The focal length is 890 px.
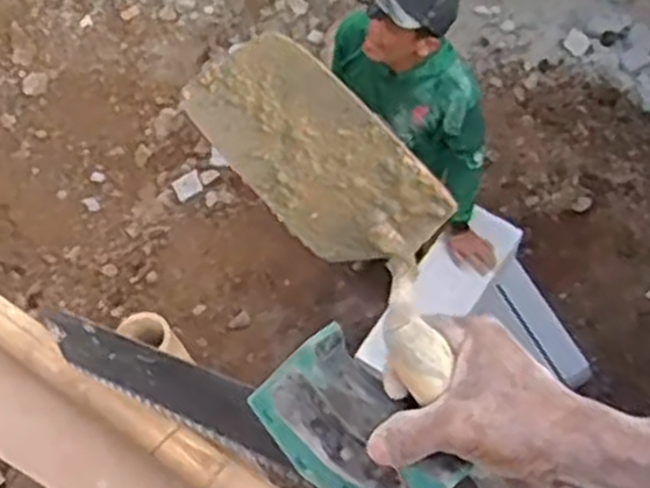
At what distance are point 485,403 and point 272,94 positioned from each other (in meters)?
0.18

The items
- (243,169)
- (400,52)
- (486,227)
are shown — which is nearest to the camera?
(243,169)

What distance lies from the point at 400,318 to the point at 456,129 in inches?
80.02

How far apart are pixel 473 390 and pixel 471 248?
7.198ft

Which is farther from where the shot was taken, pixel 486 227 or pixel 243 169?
pixel 486 227

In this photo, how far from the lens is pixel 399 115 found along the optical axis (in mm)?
2455

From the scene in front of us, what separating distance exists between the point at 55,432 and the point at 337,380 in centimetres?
106.2

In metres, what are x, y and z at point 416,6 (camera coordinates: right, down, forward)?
(0.216, -0.556, 2.094)

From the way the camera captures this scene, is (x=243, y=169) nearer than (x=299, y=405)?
Yes

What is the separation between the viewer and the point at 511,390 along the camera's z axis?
0.44 metres

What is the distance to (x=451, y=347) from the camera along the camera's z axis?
466 millimetres

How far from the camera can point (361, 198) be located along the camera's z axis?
1.523 ft

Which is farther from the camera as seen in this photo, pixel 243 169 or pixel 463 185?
pixel 463 185

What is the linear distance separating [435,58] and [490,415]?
1.94 m

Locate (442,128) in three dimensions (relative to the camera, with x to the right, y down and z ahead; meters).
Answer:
(0.323, -0.316, 2.447)

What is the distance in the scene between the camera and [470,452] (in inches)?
17.25

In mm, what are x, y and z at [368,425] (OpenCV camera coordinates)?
(24, 101, 490)

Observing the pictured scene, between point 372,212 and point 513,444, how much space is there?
0.14 m

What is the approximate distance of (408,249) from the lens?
477mm

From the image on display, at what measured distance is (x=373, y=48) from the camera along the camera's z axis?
7.443 ft

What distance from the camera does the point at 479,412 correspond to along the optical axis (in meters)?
0.44

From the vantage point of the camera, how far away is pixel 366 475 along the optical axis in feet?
1.72

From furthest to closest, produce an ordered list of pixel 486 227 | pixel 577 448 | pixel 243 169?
pixel 486 227 → pixel 243 169 → pixel 577 448
